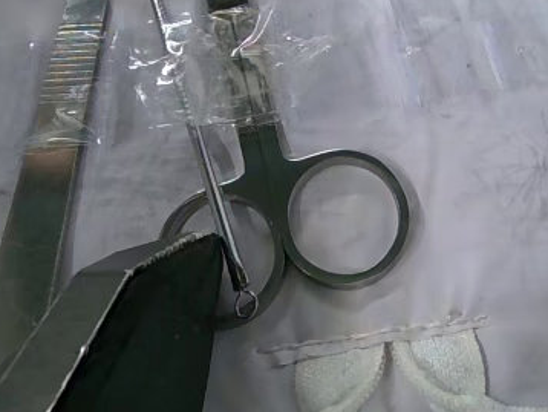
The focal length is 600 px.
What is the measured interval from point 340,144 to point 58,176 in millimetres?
52

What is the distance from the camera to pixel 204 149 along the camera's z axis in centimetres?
11.5

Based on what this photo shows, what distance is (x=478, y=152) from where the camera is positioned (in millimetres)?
113

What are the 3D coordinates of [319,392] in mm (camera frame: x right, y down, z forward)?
(7, 30, 95)

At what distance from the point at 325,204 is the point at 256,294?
2.2 centimetres

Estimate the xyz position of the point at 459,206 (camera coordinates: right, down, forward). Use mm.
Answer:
(34, 0, 108)

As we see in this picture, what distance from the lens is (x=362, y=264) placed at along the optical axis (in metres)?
0.105

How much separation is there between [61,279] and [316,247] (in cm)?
4.3

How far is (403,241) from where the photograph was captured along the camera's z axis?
0.335 feet

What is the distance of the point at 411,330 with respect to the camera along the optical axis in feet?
0.320

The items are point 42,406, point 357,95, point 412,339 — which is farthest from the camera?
point 357,95

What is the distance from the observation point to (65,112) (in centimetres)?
12.3

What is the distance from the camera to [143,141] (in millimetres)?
118

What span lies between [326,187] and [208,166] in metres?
0.022

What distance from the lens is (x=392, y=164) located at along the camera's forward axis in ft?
0.366

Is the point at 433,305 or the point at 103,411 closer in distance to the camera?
the point at 103,411

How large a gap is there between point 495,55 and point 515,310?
54 mm

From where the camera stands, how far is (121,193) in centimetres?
11.4

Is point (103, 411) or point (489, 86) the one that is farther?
point (489, 86)

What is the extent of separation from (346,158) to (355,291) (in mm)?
25

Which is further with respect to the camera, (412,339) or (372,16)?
(372,16)

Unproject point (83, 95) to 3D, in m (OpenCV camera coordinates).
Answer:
(-0.037, -0.022, 0.125)

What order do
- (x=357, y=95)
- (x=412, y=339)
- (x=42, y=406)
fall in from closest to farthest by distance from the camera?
(x=42, y=406), (x=412, y=339), (x=357, y=95)
